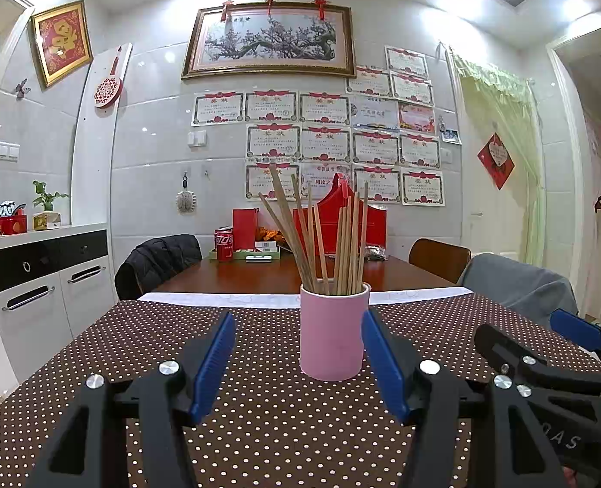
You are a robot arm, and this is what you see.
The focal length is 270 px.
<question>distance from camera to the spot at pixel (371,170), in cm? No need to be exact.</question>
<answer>approximately 133 cm</answer>
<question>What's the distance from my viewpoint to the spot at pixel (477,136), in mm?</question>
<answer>approximately 1450 mm</answer>
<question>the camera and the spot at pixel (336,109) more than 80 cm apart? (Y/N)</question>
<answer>Y</answer>
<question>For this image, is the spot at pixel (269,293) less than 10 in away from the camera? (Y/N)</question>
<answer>N</answer>
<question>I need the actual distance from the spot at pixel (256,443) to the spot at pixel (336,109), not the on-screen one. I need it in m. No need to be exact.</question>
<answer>approximately 1.43 m</answer>
